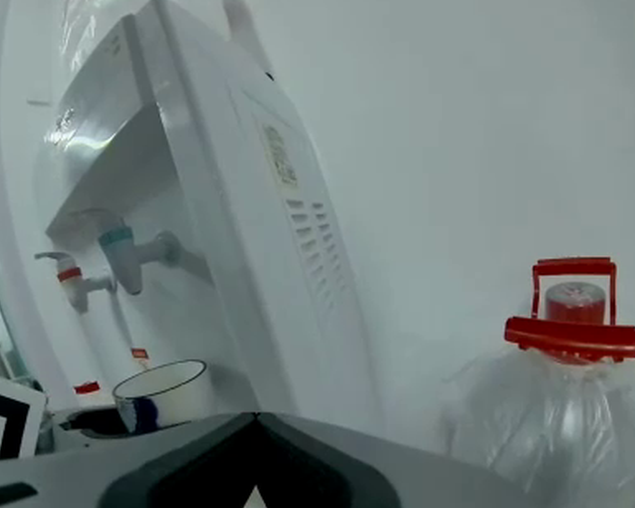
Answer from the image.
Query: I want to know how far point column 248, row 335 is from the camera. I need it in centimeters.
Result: Maybe 14.8 centimeters.
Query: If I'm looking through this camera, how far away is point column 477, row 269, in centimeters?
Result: Estimated at 34.2 centimeters.
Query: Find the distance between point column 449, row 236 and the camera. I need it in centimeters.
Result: The camera is 34.8 centimeters from point column 449, row 236.
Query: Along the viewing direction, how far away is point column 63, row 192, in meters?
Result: Somewhere near 0.163 meters.
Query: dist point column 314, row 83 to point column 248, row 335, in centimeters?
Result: Around 38.3 centimeters, point to point.
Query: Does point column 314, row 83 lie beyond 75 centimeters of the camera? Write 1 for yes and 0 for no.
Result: 0
